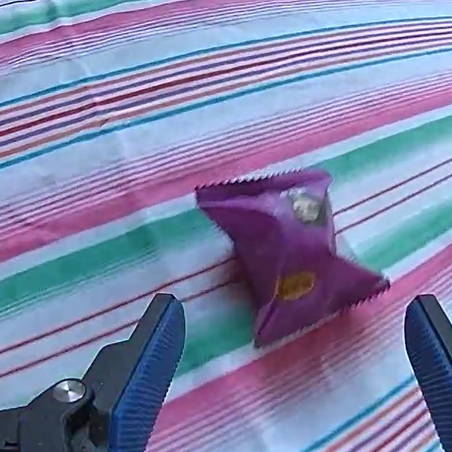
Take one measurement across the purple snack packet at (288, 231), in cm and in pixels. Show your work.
Physical span ≈ 5.5 cm
Edge pixels: (266, 177), (324, 319)
Span in pixels = sqrt((324 - 266)^2 + (319 - 177)^2) = 153 px
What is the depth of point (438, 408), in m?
0.087
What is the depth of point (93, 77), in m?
0.189
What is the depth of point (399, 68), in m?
0.260
